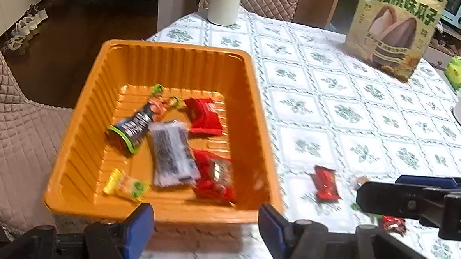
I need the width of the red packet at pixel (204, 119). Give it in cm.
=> roughly 3.7 centimetres
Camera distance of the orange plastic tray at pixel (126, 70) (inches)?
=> roughly 16.2 inches
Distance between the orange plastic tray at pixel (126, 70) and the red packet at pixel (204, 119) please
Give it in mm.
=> roughly 145 millimetres
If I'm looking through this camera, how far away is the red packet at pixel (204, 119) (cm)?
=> roughly 37.1 centimetres
